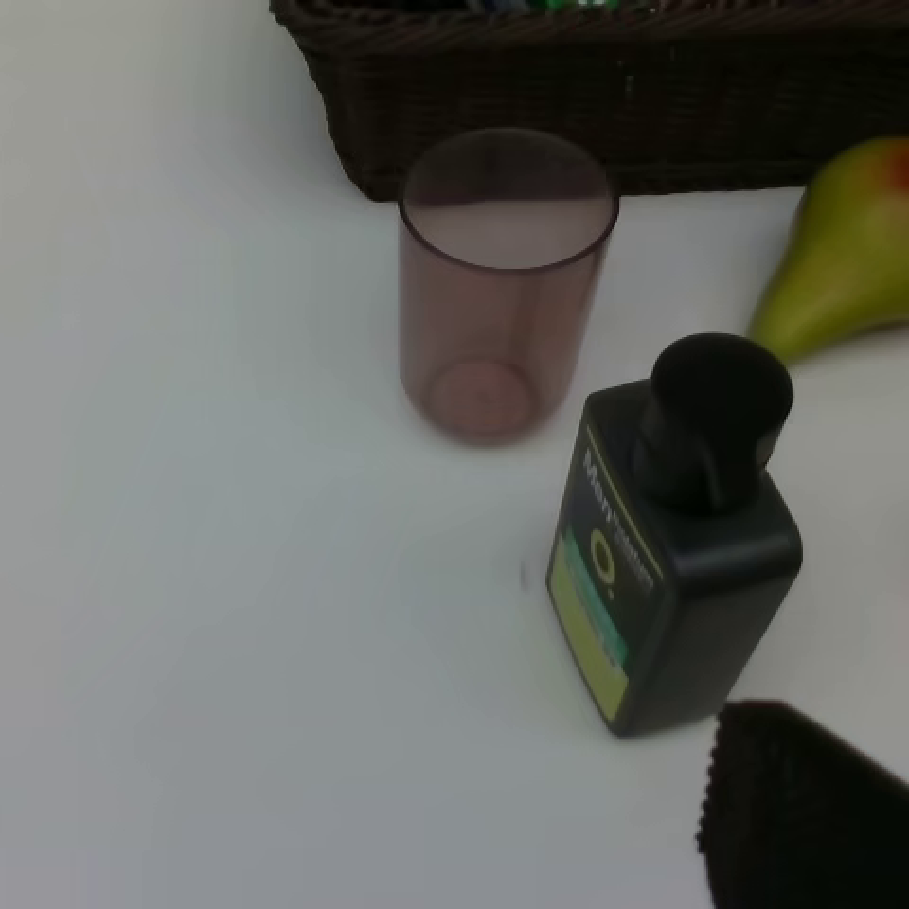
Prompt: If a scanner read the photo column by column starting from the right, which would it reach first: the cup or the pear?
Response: The pear

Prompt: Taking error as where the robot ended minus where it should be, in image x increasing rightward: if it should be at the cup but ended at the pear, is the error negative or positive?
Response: Positive

